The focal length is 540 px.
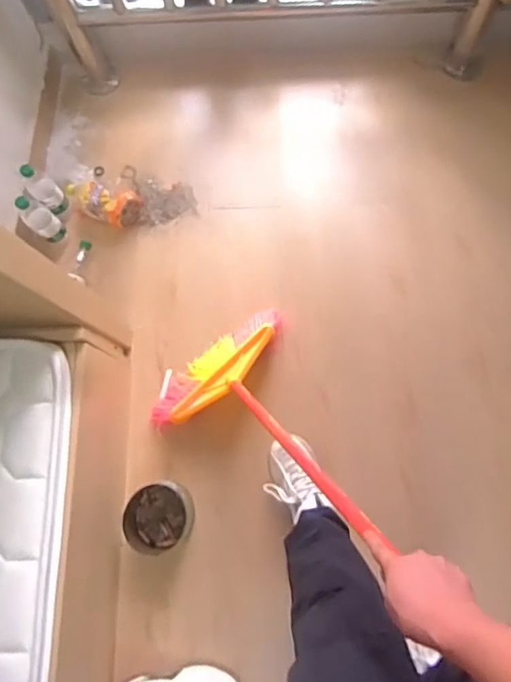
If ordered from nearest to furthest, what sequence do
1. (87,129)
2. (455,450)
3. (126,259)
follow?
(455,450) < (126,259) < (87,129)

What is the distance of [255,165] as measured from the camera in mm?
1680

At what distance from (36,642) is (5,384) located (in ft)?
1.476

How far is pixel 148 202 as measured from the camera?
1.627 meters

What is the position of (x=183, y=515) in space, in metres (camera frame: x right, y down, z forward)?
(-0.168, 0.404, 1.399)

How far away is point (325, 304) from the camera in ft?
4.949

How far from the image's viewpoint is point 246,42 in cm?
180.0

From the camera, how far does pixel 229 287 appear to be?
1.571 m

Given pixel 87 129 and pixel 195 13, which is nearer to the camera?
pixel 195 13

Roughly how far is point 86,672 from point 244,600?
34.5cm

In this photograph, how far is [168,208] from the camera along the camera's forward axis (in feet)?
5.346

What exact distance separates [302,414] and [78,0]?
4.895ft

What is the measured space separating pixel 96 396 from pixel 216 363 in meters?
0.347

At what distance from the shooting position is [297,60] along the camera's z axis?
1856 mm

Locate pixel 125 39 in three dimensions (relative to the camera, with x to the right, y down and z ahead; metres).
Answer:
(-0.446, -1.023, 1.701)

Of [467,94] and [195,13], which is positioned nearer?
[195,13]

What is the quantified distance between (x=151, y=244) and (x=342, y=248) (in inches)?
22.58

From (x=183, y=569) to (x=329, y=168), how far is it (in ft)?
3.872

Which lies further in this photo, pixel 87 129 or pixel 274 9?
pixel 87 129

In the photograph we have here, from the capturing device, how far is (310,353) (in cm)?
150.0

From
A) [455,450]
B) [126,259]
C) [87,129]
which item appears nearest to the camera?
[455,450]

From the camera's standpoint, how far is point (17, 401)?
1.126 meters

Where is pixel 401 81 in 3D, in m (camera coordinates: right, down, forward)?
(0.542, -0.957, 1.825)
